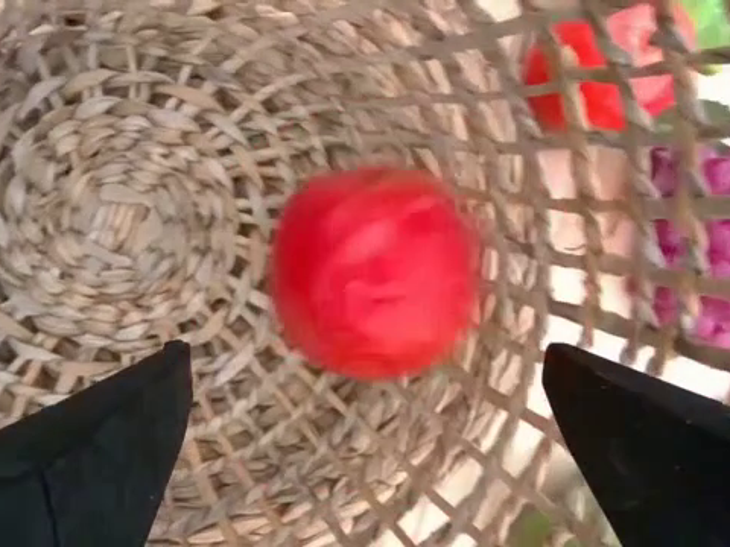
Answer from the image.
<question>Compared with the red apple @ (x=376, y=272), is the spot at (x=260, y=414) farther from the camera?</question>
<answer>Yes.</answer>
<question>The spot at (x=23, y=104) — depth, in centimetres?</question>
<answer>Roughly 22.9 centimetres.</answer>
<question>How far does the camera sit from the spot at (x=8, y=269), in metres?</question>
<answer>Maybe 0.228 metres.</answer>
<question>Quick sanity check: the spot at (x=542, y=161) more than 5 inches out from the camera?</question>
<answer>Yes.</answer>
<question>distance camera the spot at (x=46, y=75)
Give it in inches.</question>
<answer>Looks like 9.1 inches.</answer>
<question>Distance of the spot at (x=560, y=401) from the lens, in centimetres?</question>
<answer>10.4 centimetres from the camera.</answer>
